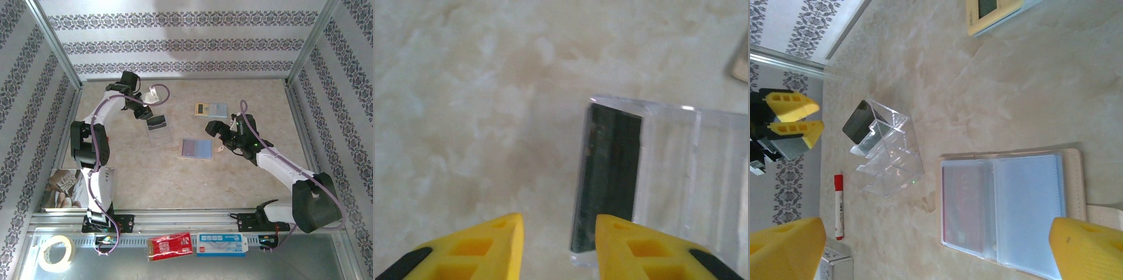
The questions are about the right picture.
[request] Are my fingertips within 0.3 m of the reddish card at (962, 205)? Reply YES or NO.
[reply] YES
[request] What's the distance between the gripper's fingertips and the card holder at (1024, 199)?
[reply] It's 0.13 m.
